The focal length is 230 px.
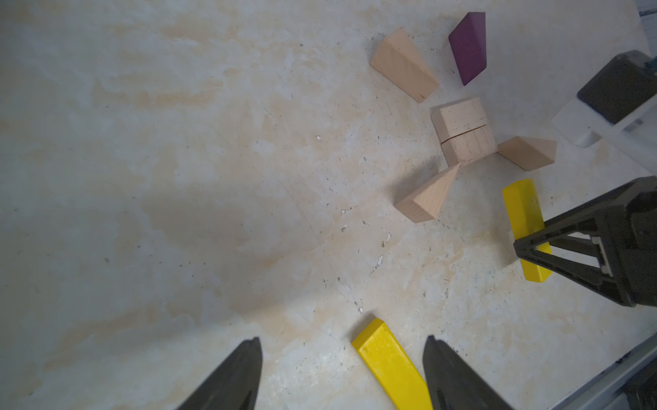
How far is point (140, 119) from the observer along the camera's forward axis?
15.5 cm

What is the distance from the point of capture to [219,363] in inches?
5.98

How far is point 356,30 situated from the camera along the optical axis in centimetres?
22.0

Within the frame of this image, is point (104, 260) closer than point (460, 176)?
Yes

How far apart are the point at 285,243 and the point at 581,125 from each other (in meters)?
0.214

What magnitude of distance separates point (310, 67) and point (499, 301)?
0.913 ft

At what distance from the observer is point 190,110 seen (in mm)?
165

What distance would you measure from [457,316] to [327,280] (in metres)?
0.131

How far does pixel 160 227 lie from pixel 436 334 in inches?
9.14

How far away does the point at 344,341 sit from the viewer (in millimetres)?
179

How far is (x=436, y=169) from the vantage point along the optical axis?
22.8 cm

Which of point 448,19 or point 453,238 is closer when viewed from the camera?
point 453,238

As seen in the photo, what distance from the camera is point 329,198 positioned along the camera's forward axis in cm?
19.0

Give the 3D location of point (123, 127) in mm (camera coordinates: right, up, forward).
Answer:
(-138, 52, 152)

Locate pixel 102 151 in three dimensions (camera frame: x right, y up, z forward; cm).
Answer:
(-14.7, 3.6, 14.6)

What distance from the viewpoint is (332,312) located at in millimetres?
179

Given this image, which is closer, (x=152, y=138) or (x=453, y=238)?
(x=152, y=138)
